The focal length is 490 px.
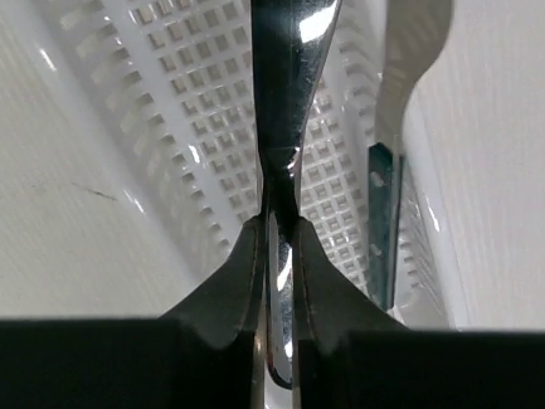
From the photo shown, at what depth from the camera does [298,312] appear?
3.23 inches

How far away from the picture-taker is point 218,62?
190mm

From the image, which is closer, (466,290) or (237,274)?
(237,274)

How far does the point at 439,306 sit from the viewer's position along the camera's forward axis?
264 millimetres

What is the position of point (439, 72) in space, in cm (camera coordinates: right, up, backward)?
(7.0, 5.6, -20.1)

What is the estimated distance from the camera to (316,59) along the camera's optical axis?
11.4cm

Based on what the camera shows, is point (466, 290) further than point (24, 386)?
Yes

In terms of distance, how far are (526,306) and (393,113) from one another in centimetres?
15.7

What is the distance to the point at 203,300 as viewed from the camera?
88mm

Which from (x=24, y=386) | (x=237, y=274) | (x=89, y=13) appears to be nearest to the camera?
(x=24, y=386)

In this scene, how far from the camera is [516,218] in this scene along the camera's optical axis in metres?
0.247

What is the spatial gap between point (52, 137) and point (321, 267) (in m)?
0.150

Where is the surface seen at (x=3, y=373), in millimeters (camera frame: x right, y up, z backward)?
(-18, -11, -33)

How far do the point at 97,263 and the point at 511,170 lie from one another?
0.670 feet

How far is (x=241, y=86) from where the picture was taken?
0.644 feet

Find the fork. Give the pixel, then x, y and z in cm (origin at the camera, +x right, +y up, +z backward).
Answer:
(409,5), at (5.2, 7.5, -18.0)

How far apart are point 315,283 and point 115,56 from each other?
0.138 meters

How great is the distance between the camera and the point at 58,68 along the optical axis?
0.624 feet
